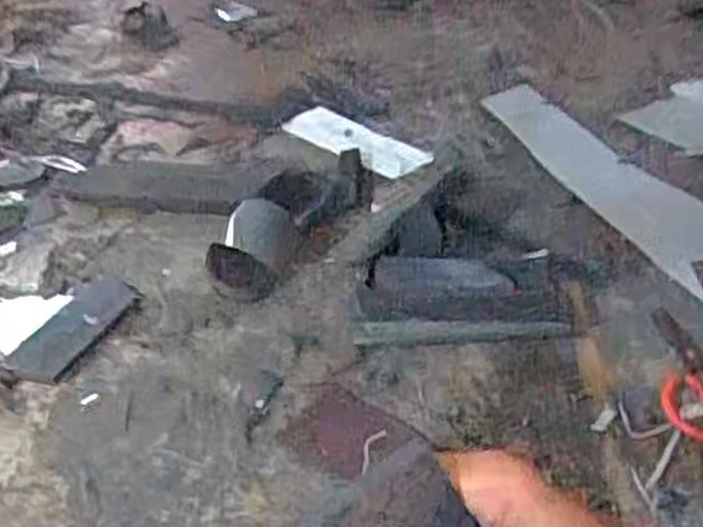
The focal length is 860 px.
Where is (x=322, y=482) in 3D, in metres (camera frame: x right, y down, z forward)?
(-0.027, 0.204, 0.797)

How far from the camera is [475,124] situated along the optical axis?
1322 mm

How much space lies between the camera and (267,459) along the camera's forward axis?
82.4 centimetres

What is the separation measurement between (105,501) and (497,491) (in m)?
0.554

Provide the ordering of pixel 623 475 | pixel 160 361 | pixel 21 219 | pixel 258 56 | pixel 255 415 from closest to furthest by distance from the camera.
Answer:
pixel 623 475 → pixel 255 415 → pixel 160 361 → pixel 21 219 → pixel 258 56

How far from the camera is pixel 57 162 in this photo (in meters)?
1.454

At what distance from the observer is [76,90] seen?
173.2cm

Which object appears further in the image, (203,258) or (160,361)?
(203,258)

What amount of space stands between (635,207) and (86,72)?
3.868 feet

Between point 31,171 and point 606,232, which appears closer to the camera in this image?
point 606,232

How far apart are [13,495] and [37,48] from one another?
1.422m

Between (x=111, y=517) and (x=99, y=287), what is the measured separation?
1.285 ft

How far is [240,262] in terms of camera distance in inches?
42.73

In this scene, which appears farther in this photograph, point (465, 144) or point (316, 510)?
point (465, 144)

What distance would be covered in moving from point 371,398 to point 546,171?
1.584ft

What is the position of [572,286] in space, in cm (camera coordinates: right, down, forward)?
(24.9, 2.6, 98.7)

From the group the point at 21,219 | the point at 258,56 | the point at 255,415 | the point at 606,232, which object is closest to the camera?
the point at 255,415

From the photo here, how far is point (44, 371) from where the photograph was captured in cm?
97.8

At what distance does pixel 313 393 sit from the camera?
882 millimetres

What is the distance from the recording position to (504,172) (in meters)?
1.186

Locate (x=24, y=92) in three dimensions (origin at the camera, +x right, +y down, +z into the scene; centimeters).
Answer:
(-66.2, -34.5, 171.8)

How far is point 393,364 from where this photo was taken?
90.2 cm

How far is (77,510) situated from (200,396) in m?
0.184
